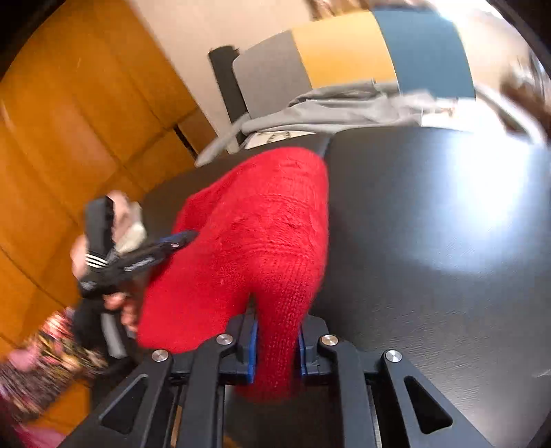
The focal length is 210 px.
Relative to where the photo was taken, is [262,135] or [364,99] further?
[262,135]

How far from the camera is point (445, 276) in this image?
152 mm

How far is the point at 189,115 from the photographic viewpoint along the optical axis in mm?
1205

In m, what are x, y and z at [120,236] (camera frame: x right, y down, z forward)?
(-0.416, -0.014, 0.460)

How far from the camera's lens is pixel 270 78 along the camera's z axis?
2.614ft

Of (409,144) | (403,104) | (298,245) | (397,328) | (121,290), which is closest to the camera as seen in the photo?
(298,245)

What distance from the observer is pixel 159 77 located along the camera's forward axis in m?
0.94

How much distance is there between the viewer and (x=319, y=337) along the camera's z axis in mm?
77

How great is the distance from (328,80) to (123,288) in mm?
986

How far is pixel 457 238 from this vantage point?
0.16 metres

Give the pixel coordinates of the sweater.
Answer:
(255, 241)

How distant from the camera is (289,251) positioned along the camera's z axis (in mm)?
106

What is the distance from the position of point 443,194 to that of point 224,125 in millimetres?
1596

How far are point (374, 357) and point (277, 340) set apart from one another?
0.04 meters

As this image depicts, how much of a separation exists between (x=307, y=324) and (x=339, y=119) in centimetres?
72.0

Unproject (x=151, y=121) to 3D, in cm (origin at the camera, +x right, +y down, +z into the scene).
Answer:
(-74.7, -72.6, 97.6)

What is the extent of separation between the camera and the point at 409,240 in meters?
0.19

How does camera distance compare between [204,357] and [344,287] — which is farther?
[344,287]
